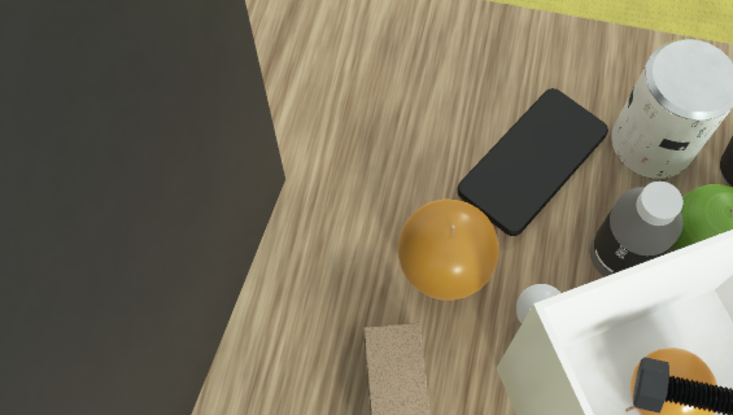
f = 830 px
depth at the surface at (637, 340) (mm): 659
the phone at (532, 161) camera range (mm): 720
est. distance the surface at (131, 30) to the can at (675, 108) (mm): 421
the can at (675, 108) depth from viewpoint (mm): 625
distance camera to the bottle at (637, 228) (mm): 607
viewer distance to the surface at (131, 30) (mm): 374
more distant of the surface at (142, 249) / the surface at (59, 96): surface at (142, 249)
